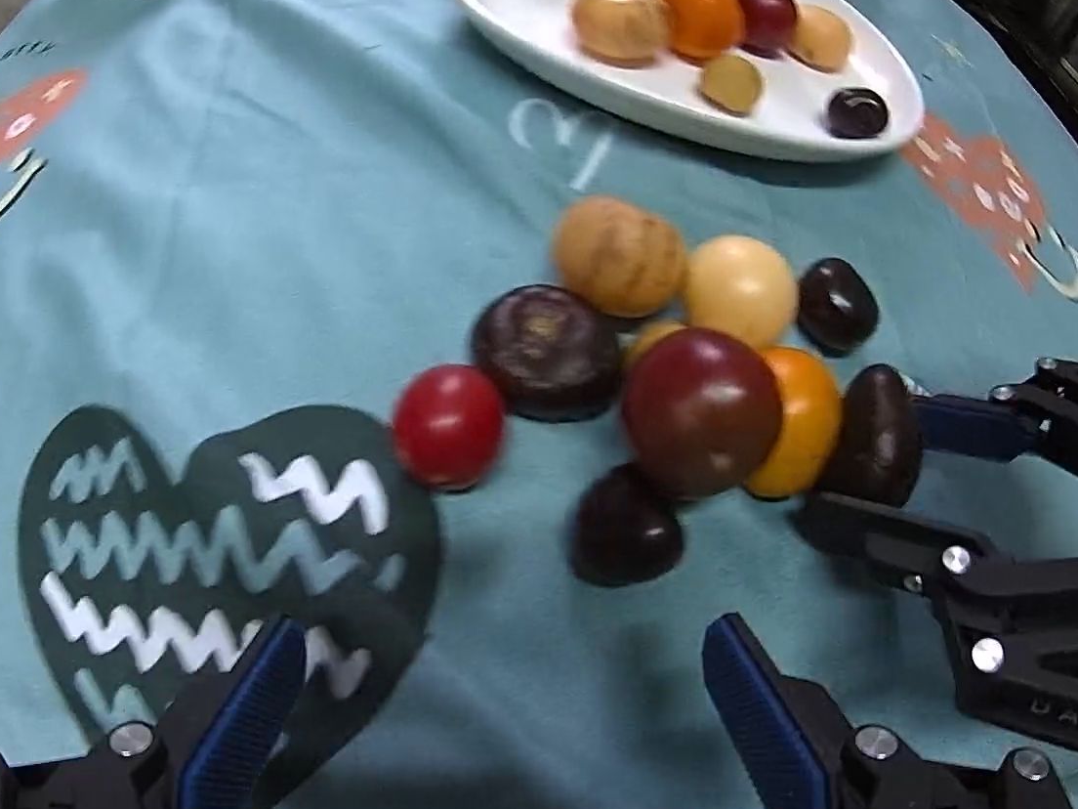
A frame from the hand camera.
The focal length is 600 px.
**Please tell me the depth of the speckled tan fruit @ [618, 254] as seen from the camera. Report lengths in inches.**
~6.3 in

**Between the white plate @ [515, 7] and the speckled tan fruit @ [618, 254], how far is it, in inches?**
~7.4 in

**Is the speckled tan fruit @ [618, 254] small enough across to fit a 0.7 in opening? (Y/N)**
N

